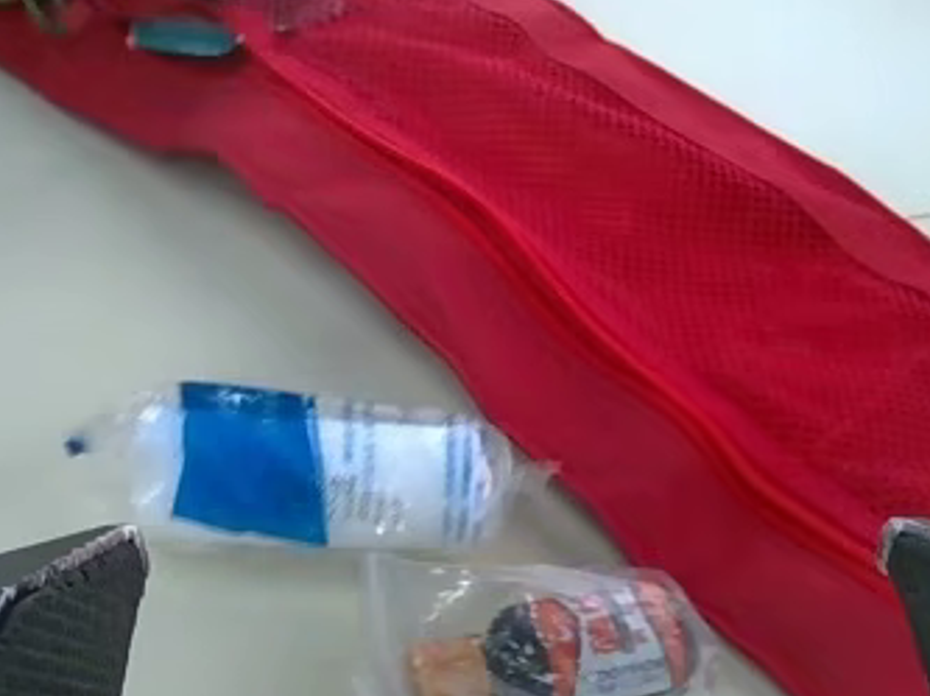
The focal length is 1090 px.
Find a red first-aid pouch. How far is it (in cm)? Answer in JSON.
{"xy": [747, 361], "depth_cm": 29.8}
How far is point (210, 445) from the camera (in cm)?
23.4
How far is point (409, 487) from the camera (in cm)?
24.2
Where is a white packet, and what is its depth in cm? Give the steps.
Position in the image: (498, 669)
Endpoints: (358, 691), (710, 691)
Size in the image = 710 - 358 = 352 px
Physical size ≈ 7.8 cm
Distance = focal length × physical size / size in the image = 1090 × 7.8 / 352 = 24.2 cm
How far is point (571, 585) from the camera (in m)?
0.24
